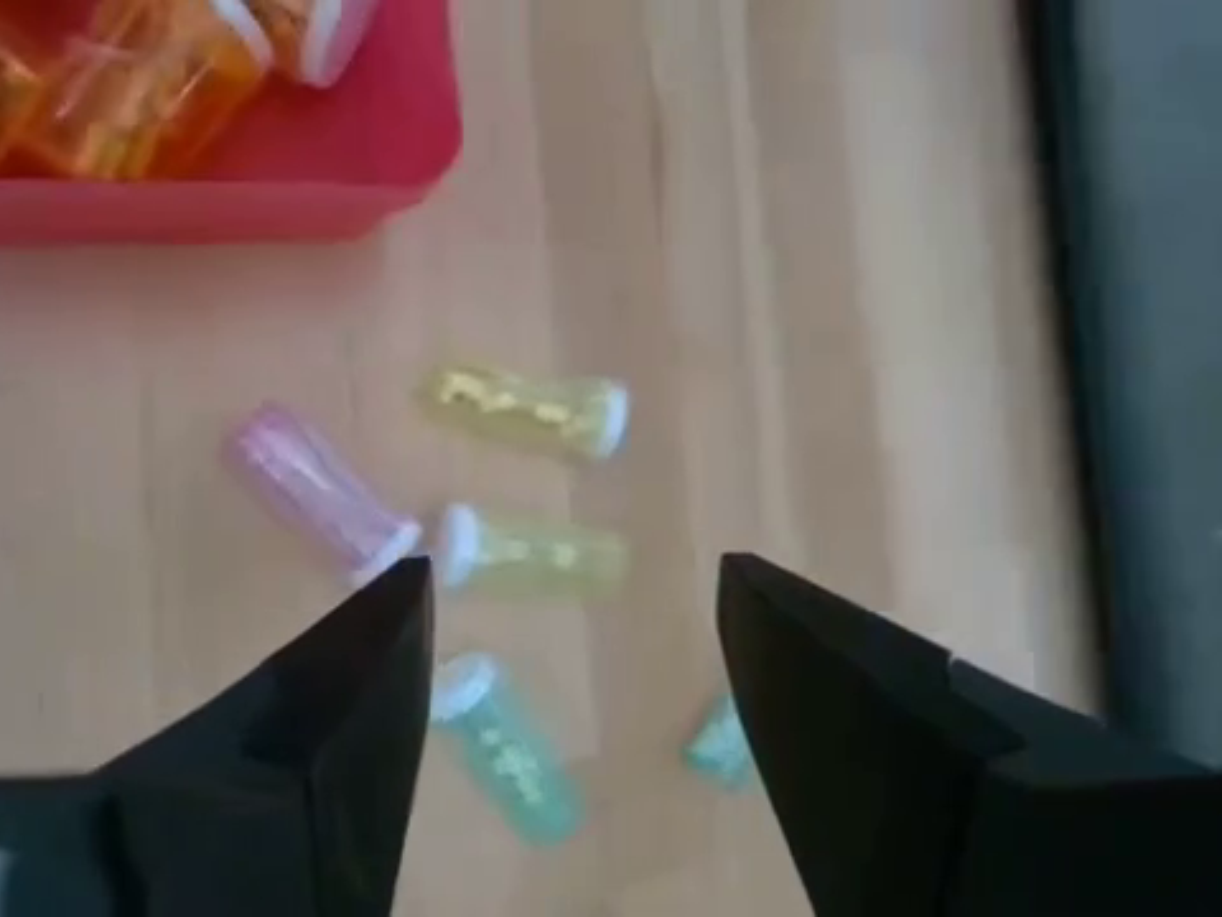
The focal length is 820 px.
If the robot shifts sideways to the camera's left, does it go toward or away from the pink vial at 281,449?
toward

Moving sideways at a steady speed, the pink vial at 281,449 would exit the picture slowest by heading which way, left or right?
right

